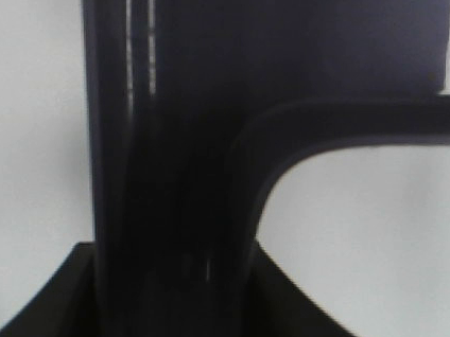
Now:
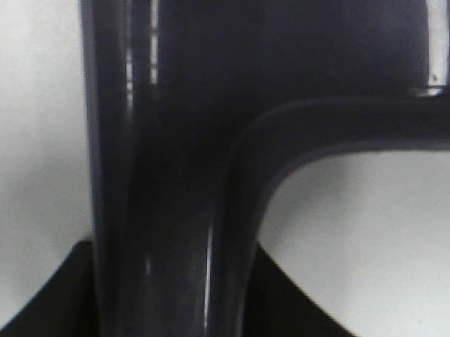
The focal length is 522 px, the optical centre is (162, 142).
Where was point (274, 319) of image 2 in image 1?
on the gripper
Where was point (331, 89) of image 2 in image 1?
moved
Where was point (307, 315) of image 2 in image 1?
on the gripper
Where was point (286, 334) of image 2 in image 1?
on the gripper
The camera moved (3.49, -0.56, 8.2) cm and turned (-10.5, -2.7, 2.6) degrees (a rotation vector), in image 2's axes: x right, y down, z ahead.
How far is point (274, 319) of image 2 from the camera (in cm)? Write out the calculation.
Same point in image 1: it moves with the camera, so can't triangulate
Depth: about 8.5 cm
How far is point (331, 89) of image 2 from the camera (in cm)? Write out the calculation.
Same point in image 1: it moved, so can't triangulate
Depth: about 11.1 cm
